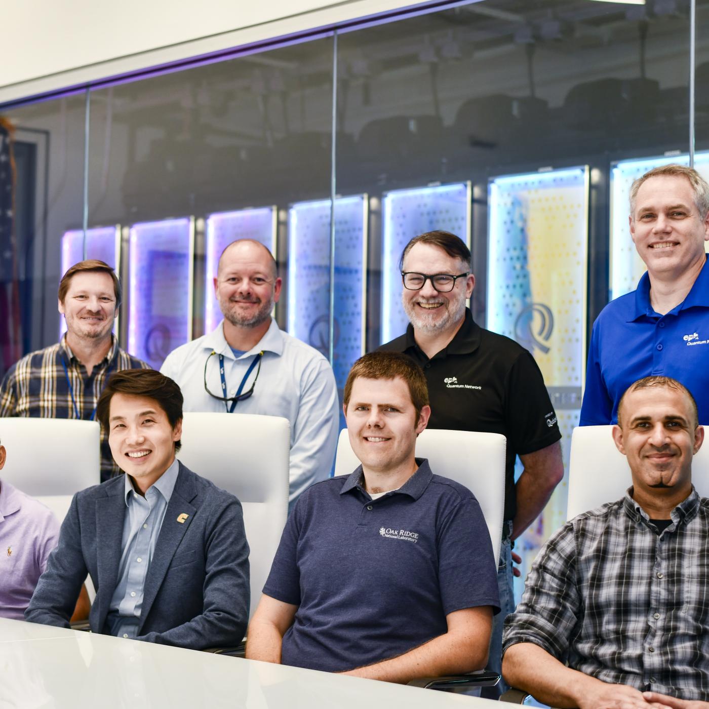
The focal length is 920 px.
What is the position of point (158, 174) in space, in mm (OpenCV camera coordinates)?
(-1270, -1168, 5980)

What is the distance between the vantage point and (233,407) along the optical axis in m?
3.08

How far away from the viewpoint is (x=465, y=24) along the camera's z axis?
190 inches

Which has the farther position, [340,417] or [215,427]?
[340,417]

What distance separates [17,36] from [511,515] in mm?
3822

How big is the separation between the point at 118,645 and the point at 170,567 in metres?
0.45

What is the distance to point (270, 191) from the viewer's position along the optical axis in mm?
5520

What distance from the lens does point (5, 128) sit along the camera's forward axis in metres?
5.94

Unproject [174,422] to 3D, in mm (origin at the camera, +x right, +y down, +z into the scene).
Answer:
(-470, 178, 2412)

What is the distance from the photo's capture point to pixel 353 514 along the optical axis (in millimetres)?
2215

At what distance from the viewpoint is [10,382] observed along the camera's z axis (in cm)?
340

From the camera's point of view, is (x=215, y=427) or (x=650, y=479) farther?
(x=215, y=427)

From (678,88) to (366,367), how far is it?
263cm

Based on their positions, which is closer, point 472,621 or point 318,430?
point 472,621

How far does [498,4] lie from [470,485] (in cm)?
312

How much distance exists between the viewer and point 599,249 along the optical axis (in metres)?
4.35

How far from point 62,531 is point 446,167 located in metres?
3.16

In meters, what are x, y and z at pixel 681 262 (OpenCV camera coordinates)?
(0.84, -0.24, 2.37)

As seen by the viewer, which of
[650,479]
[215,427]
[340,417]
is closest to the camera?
[650,479]

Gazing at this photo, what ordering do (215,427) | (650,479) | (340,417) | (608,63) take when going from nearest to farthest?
(650,479) → (215,427) → (608,63) → (340,417)

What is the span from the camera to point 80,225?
6.04 metres

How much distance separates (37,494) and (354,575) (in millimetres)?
1198

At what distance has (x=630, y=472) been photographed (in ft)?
7.04
